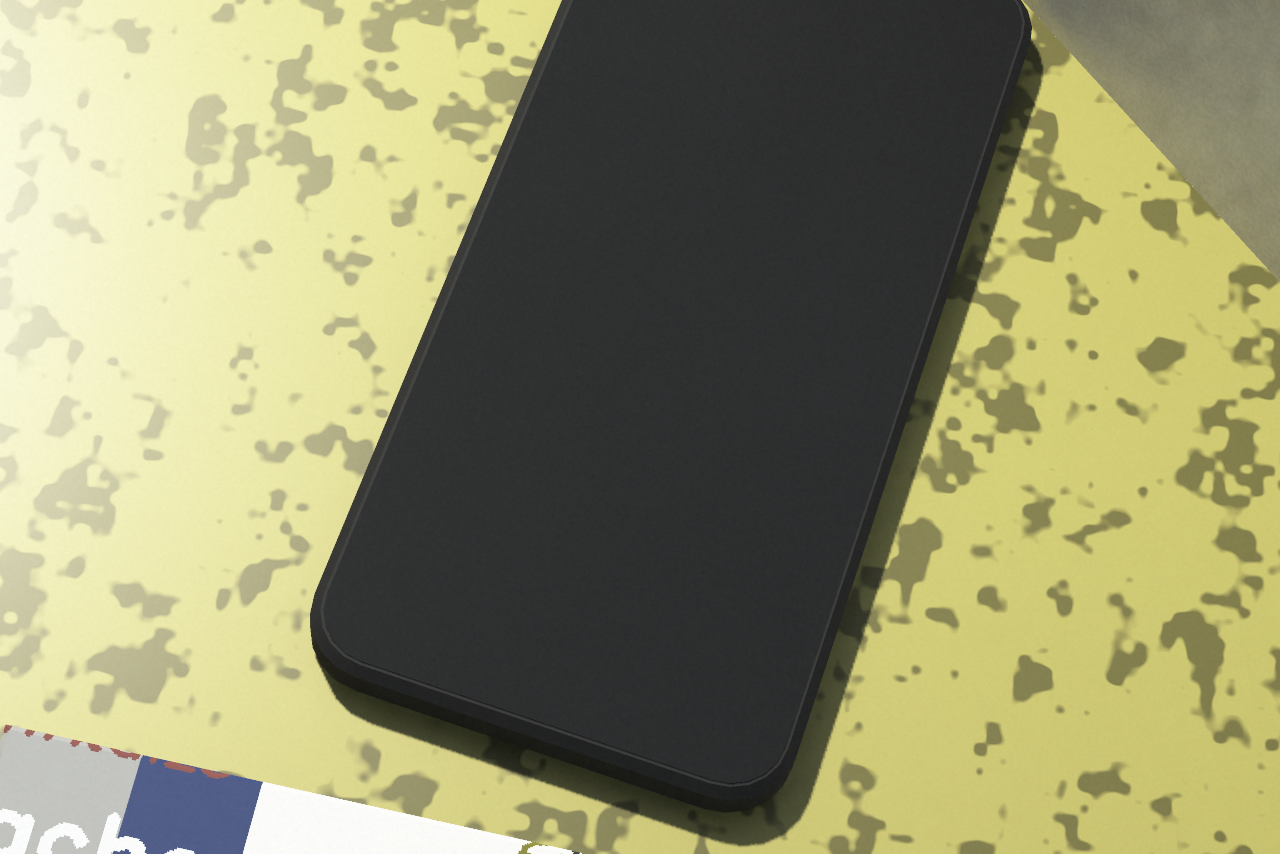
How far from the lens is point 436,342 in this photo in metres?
0.502

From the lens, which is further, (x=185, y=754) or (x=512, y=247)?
(x=512, y=247)

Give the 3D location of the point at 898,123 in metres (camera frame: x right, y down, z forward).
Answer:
(0.042, -0.049, 0.528)

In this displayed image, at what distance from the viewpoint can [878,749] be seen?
486mm

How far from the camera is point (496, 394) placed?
499 millimetres

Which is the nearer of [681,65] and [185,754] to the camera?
[185,754]

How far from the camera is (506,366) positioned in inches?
19.73

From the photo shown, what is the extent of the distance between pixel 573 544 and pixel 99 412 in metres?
0.077

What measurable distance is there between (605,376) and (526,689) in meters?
0.054

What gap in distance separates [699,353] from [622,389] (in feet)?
0.045

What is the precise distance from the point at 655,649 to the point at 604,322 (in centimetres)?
5.6

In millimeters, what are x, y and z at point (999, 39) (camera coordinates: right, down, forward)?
(59, -64, 537)

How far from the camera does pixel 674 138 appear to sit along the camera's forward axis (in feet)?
1.716

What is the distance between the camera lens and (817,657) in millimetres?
483

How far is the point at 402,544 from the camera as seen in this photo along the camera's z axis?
48.6 centimetres

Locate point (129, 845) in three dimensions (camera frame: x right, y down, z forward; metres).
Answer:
(-0.057, 0.047, 0.365)

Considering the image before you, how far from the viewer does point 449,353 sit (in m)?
0.501

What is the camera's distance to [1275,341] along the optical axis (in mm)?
525

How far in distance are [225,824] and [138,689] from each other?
117mm

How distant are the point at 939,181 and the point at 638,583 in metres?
0.088
